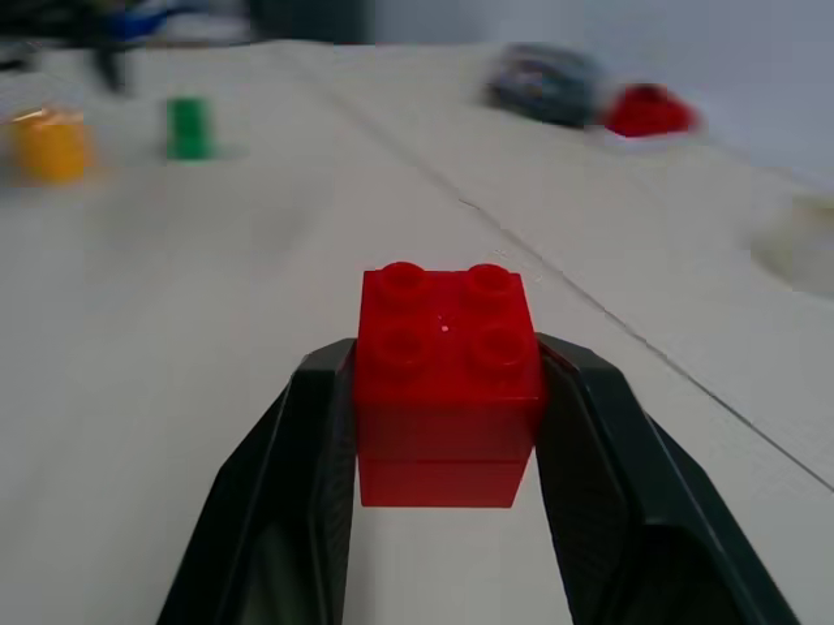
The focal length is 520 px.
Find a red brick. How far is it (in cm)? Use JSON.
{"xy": [447, 380], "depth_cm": 8.1}
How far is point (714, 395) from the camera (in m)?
0.254
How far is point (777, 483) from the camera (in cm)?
21.4
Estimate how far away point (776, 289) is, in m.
0.345
